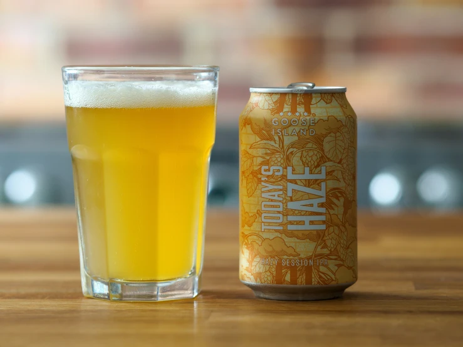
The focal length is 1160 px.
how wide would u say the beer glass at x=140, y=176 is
7.4 centimeters
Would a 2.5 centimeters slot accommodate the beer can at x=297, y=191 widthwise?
nope
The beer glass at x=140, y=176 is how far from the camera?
64.2 centimeters
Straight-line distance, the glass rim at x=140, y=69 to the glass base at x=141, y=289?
12.2 centimeters
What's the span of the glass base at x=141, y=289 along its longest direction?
6.5 centimeters
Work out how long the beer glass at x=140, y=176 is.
12.9 centimeters
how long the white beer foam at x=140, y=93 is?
8.4 centimeters
